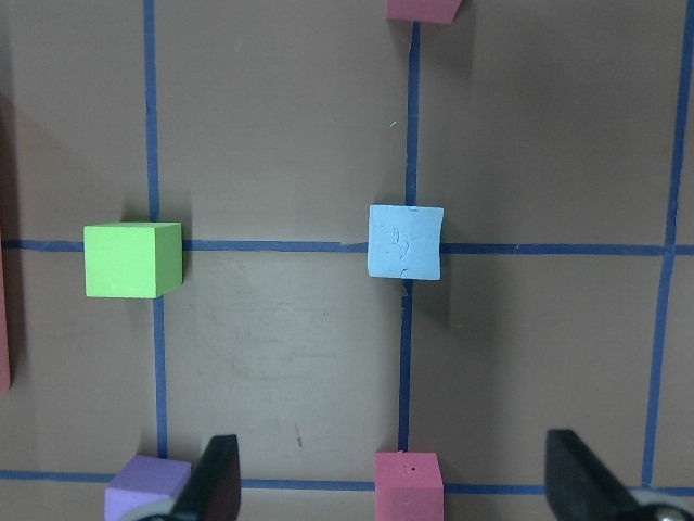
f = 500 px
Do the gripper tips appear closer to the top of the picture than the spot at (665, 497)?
Yes.
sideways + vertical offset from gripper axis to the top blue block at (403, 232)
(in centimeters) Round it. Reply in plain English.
The alignment correction needed for the top blue block at (403, 232) in the gripper's frame is 3 centimeters to the right and 5 centimeters up.
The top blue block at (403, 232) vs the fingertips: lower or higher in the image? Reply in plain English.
In the image, the top blue block at (403, 232) appears higher than the fingertips.
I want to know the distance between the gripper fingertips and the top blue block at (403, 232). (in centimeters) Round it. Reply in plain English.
Measured from the fingertips, the top blue block at (403, 232) is 27 centimeters away.
